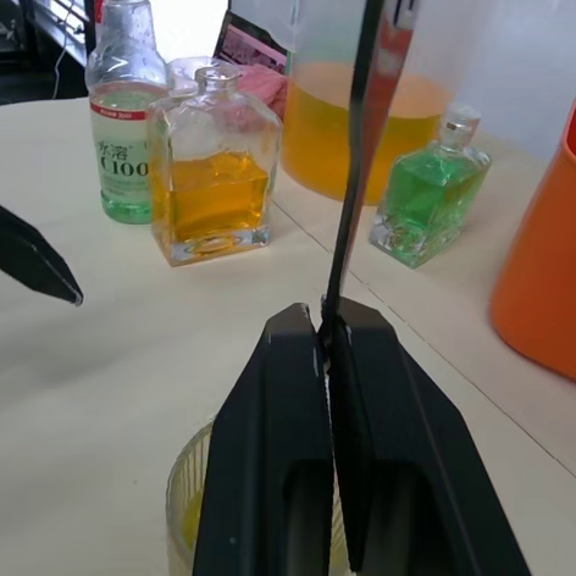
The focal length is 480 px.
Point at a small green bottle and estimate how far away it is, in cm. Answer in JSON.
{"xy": [435, 182], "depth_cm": 39.0}
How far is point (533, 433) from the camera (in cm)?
30.6
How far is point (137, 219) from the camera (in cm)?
41.8
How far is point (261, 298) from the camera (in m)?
0.373
